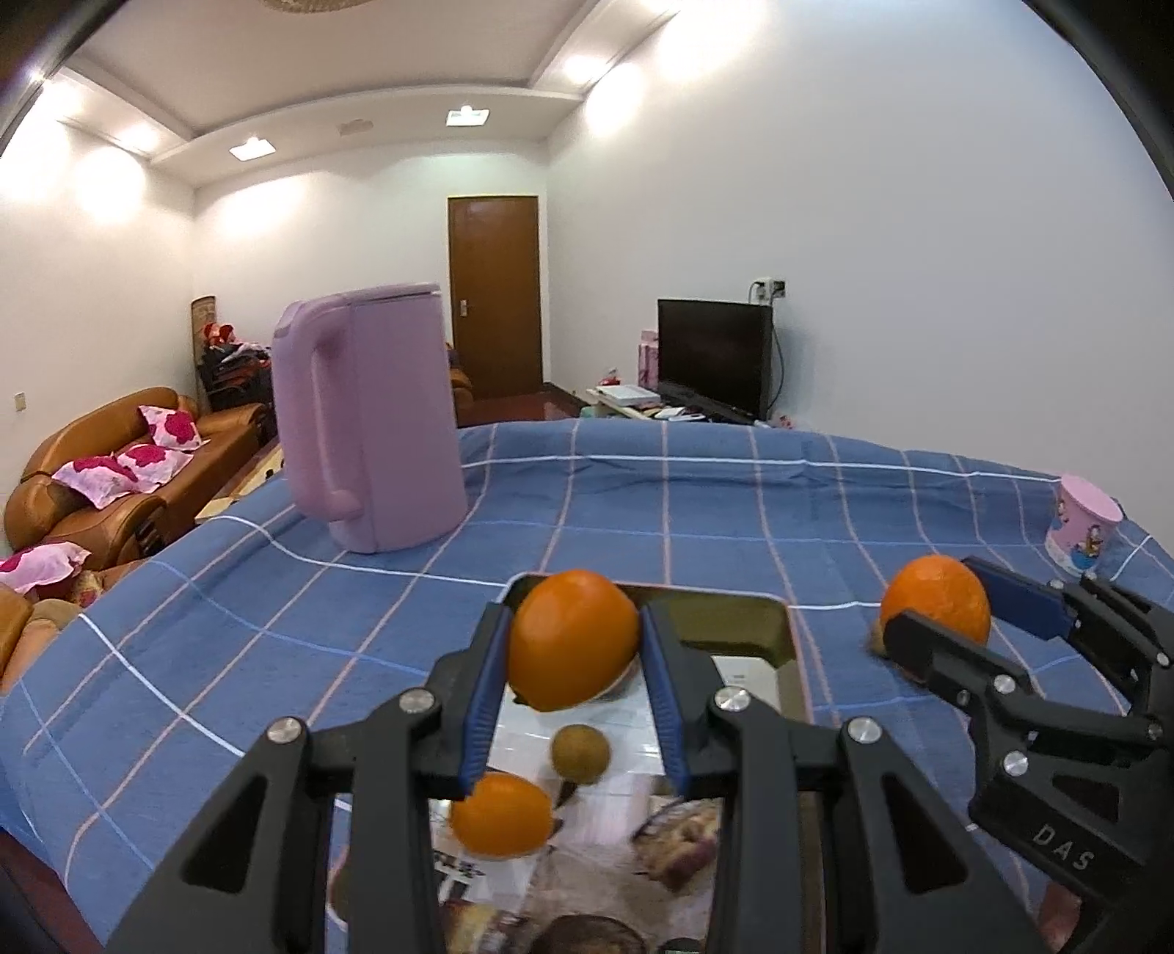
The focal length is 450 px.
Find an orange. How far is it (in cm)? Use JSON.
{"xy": [573, 650], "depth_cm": 10.5}
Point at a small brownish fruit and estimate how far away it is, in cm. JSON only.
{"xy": [580, 751], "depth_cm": 16.2}
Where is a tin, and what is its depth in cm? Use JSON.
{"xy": [782, 646], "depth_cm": 20.3}
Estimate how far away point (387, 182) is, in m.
3.083
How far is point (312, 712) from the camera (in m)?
0.189
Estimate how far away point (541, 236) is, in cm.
382.1
